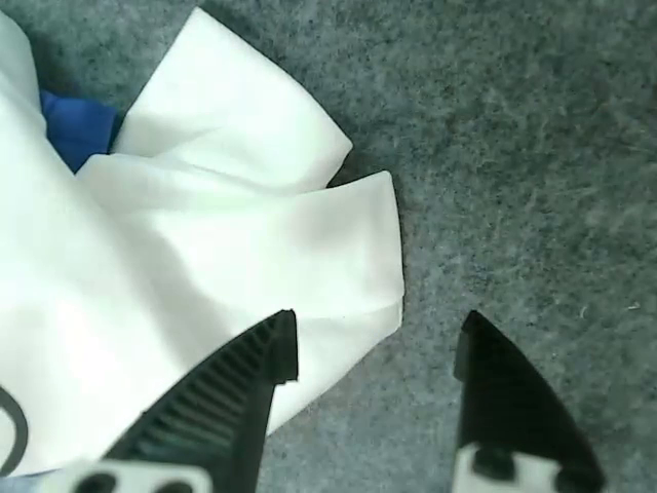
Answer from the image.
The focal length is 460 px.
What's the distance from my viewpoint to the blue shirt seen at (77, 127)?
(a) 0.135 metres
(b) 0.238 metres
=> (a)
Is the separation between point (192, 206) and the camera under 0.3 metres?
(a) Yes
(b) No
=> (a)
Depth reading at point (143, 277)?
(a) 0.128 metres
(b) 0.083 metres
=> (a)
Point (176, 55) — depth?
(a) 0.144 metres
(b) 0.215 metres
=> (a)
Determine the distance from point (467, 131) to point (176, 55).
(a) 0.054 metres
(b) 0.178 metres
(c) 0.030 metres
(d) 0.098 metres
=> (d)
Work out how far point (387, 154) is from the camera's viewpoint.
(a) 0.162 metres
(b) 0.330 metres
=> (a)
